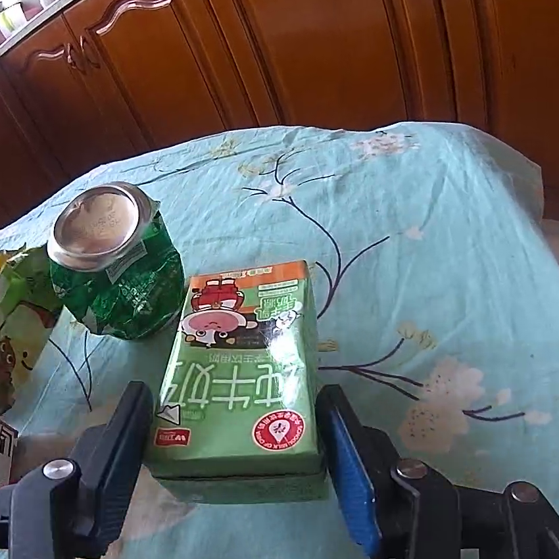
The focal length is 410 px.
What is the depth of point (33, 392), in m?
0.238
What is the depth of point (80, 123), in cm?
118.2
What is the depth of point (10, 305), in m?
0.201
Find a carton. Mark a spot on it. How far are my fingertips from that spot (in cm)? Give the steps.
Where the fingertips would meet: at (234, 399), depth ≈ 12.9 cm
Carton: at (235, 431), depth ≈ 10.2 cm
Forward = object depth - fingertip depth = 10.2 - 12.9 = -2.7 cm
Right of the fingertips ≈ 0.0 cm
Down from the fingertips ≈ 0.1 cm
Total distance = √(forward² + right² + down²) = √((-2.7)² + 0.0² + 0.1²) = 2.7 cm
